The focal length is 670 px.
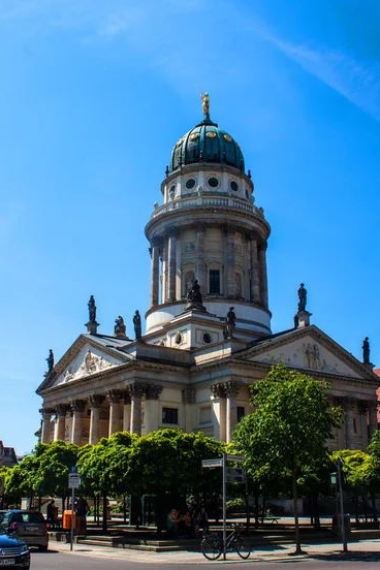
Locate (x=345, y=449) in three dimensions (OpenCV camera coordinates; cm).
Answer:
(1278, 1354, 5523)

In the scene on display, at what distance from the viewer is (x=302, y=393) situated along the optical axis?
30.4 m

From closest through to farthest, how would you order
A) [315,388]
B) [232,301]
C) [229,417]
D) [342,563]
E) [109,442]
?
[342,563], [315,388], [109,442], [229,417], [232,301]

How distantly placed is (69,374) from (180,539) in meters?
37.9

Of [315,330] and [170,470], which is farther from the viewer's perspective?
[315,330]

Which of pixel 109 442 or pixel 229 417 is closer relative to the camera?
pixel 109 442

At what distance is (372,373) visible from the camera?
212ft

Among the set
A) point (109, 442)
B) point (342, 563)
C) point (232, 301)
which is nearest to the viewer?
point (342, 563)

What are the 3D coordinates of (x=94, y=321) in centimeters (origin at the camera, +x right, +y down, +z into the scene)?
(-984, 377, 6925)

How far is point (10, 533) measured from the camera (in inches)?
747

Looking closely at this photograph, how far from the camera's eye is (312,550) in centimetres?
2898

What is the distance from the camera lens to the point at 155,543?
95.2 feet

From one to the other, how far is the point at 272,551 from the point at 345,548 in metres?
3.05

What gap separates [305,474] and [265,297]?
38642 mm

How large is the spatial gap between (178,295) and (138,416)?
60.6ft

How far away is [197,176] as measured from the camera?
247ft

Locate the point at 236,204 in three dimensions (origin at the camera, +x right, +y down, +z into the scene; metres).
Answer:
(5.14, -8.75, 73.17)

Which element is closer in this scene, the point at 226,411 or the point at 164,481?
the point at 164,481

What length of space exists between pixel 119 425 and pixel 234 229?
2509 cm

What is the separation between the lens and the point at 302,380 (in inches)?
1229

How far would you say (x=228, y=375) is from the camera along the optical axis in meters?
54.5

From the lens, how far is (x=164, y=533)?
33101 millimetres

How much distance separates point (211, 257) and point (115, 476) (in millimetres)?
40238
